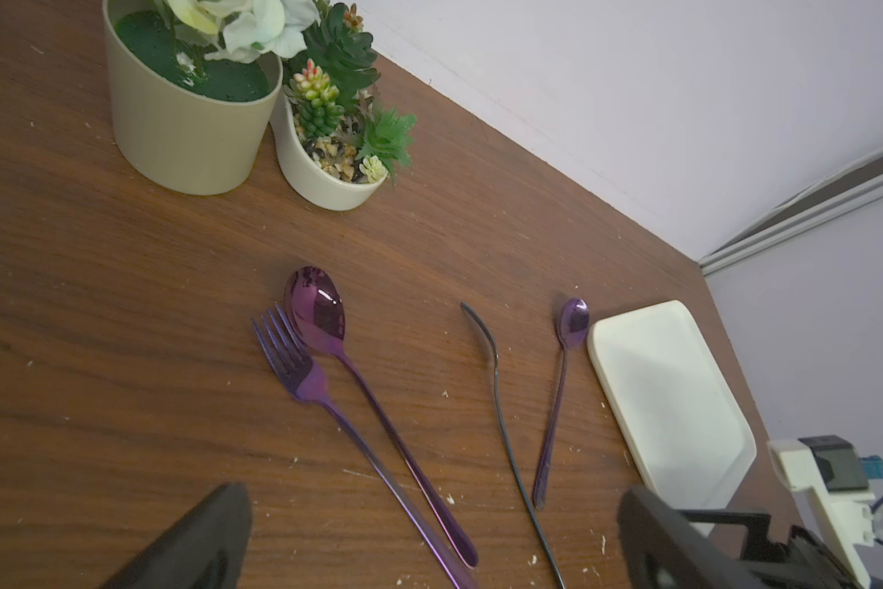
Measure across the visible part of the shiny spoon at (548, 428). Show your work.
Actual size ≈ 21.1 cm
Endpoints: (533, 501), (578, 298)
Size in the image = √((578 − 533)² + (501 − 298)²) = 208 px
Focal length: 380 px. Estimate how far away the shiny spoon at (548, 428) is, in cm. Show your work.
Distance from the camera = focal length × actual size ÷ size in the image = 380 × 21.1 ÷ 208 = 38.5 cm
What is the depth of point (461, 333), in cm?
34.5
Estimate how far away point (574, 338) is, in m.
0.422
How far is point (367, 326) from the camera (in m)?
0.292
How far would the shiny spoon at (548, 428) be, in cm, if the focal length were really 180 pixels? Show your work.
Distance from the camera = focal length × actual size ÷ size in the image = 180 × 21.1 ÷ 208 = 18.3 cm
